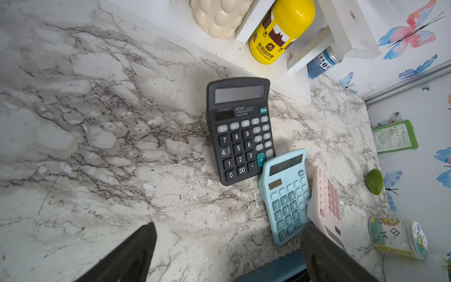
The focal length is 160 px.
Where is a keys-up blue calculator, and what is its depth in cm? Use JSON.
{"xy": [284, 189], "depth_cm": 29.2}
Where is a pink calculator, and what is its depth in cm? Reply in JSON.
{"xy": [323, 208], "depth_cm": 30.6}
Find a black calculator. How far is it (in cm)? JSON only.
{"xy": [238, 120], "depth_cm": 24.8}
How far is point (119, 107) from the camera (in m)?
0.217
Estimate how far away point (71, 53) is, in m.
0.205
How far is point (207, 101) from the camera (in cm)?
22.0
